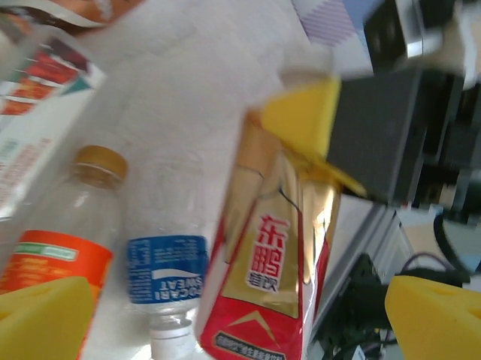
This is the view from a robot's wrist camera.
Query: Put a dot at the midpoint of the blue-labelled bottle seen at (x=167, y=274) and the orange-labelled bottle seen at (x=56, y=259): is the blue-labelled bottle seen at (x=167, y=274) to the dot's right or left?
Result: right
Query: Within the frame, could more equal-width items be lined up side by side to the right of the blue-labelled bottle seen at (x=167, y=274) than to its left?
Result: yes
